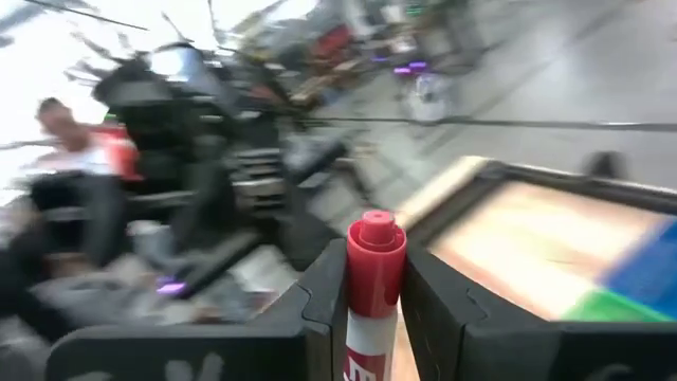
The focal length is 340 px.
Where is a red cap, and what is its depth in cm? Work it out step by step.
Location: (377, 238)
Endpoints: (376, 211), (376, 316)
Size in pixels = 316 − 211 = 105 px
Real size ≈ 2.9 cm
Depth = focal length × real size / size in pixels = 340 × 2.9 / 105 = 9.4 cm
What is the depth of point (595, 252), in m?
0.425
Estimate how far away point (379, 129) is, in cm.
426.8
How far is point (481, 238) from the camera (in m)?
0.557
